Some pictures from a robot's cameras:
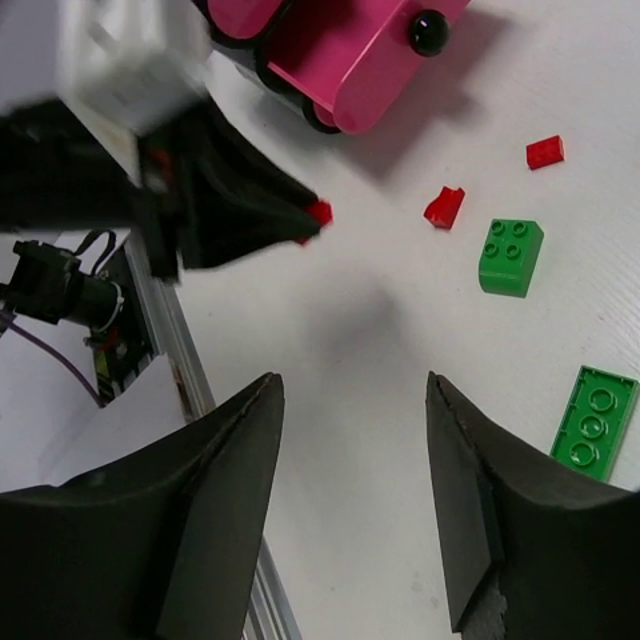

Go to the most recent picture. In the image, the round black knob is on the right.
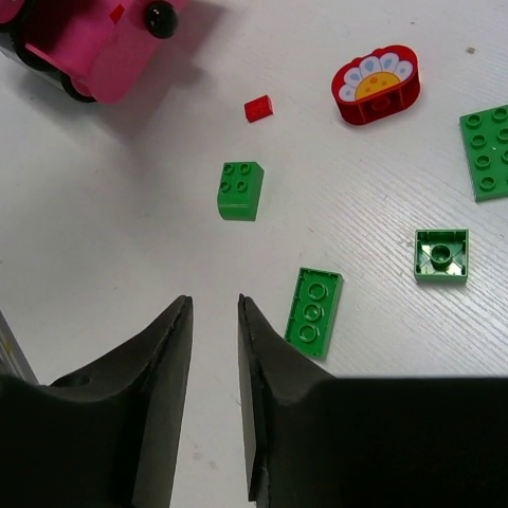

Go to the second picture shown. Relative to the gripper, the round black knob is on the left.
